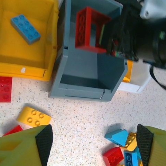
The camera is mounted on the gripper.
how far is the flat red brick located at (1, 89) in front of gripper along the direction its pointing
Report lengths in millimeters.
About 152 mm
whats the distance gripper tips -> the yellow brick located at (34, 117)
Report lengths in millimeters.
About 219 mm
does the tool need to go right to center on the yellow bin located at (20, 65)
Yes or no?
No
